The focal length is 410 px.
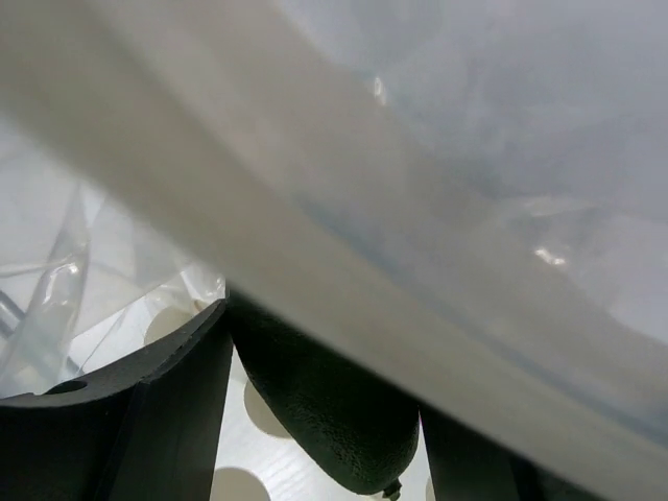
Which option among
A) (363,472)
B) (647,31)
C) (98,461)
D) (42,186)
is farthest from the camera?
(42,186)

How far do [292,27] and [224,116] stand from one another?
4.8 centimetres

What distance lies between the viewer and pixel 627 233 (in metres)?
0.160

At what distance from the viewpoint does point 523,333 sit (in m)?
0.175

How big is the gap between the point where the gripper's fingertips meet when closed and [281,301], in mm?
39

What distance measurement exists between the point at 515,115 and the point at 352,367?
0.120 meters

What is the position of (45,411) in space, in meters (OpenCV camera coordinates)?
(-0.037, 0.020, 0.051)

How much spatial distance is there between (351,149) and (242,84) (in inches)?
2.24

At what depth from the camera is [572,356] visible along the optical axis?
0.566 ft

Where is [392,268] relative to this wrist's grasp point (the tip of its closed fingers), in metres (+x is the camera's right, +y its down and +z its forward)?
(0.030, -0.014, 0.034)

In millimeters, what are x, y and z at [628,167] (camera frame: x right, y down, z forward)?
(115, -34, 157)

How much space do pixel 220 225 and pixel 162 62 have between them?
77mm

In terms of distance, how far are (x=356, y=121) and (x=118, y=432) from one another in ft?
0.466

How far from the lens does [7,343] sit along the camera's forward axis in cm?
25.9

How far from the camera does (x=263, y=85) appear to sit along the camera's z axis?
0.178m

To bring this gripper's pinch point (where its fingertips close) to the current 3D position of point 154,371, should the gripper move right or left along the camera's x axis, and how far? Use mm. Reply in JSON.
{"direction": "left", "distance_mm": 33}

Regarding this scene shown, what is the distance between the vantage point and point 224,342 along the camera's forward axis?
0.128 meters

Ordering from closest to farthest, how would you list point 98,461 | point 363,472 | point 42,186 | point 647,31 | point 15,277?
1. point 98,461
2. point 363,472
3. point 647,31
4. point 42,186
5. point 15,277

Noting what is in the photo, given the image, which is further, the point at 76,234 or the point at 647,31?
the point at 76,234

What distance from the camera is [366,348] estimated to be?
0.179 m

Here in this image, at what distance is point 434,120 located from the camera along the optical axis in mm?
164

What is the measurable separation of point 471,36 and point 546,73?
0.032 meters

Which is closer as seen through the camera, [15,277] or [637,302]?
[637,302]

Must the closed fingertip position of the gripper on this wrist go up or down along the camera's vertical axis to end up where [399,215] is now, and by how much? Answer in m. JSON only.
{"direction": "up", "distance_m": 0.037}

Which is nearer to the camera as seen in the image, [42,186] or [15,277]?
[42,186]

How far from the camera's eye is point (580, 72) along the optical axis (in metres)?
0.154

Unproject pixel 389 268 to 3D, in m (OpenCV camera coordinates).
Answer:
(0.025, 0.007, 0.183)
